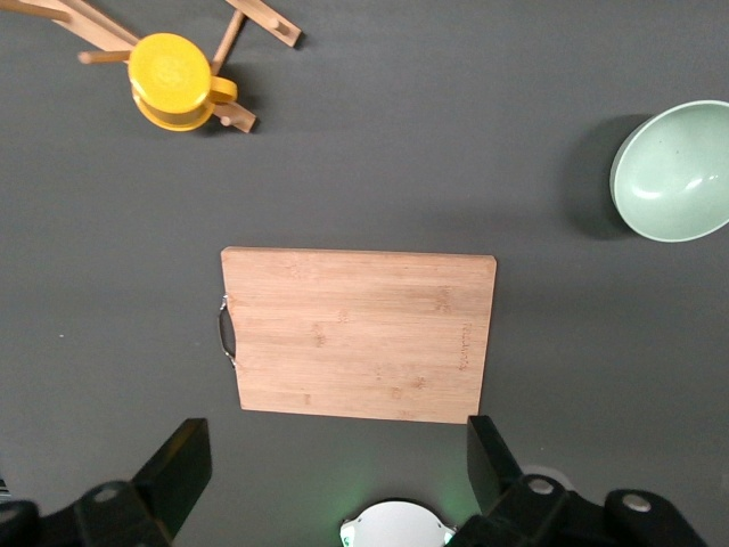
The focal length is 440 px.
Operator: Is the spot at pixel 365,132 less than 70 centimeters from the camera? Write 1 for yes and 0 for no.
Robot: 1
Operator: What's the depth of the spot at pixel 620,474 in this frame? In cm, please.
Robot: Around 62.4 centimeters.
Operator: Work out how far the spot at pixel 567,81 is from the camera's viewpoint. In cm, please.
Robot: Somewhere near 44.8 centimeters.
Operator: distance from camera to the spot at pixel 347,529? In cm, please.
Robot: Roughly 68.8 centimeters from the viewpoint.
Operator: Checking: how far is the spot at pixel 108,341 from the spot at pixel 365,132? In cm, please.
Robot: It's about 45.5 centimeters.
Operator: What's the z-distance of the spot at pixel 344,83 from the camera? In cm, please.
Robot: That's 46.7 centimeters.
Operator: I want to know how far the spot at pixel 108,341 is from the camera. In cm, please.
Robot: Maybe 61.3 centimeters.
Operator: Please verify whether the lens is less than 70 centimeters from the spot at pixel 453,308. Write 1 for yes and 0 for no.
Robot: 1
